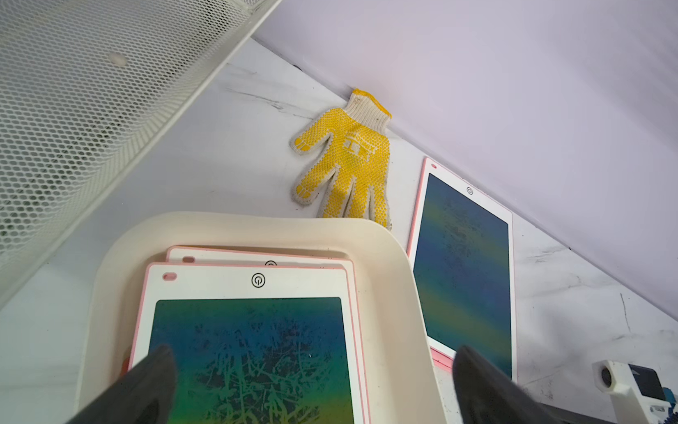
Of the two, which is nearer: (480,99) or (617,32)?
(617,32)

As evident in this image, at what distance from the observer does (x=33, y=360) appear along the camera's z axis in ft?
0.623

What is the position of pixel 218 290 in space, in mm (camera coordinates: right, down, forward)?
(-107, 65, 240)

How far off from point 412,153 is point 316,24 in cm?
24.1

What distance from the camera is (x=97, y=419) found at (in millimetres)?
59

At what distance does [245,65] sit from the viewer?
388 millimetres

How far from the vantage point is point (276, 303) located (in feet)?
0.849

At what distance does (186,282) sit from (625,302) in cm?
75.8

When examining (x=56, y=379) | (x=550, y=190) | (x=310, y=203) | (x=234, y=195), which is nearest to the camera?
(x=56, y=379)

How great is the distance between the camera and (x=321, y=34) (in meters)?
0.415

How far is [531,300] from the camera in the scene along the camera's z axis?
0.456 m

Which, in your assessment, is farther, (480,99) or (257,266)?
(480,99)

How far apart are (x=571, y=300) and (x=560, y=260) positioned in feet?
0.216

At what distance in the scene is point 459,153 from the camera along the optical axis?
502 millimetres

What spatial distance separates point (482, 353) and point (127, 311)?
40.0cm

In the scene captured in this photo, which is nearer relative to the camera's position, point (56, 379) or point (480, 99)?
point (56, 379)

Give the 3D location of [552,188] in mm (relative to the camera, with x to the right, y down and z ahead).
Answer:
(367, -39, 506)

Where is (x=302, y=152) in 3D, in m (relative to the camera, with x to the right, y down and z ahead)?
(-0.050, -0.075, 0.364)

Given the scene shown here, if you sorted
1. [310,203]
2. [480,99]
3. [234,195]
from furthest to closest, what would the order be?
[480,99] > [310,203] > [234,195]

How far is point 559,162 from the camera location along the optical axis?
1.521 ft

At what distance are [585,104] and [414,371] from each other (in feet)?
1.297

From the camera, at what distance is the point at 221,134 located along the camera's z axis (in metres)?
0.328

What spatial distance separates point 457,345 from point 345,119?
1.057 ft
